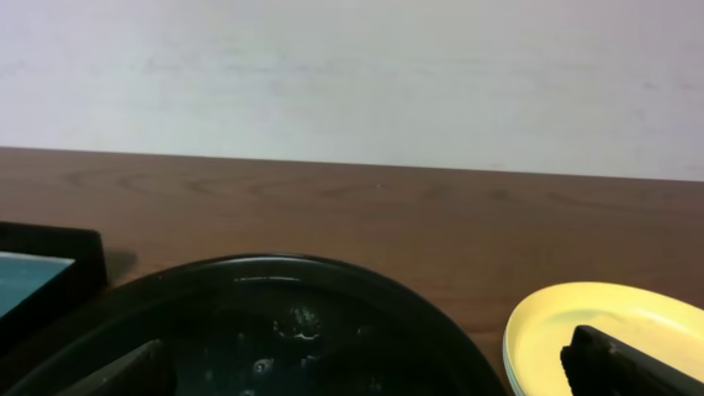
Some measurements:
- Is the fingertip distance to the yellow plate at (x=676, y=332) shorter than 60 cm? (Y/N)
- Y
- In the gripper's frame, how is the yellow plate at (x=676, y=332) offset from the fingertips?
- right 24.6 cm / down 13.6 cm / forward 17.4 cm
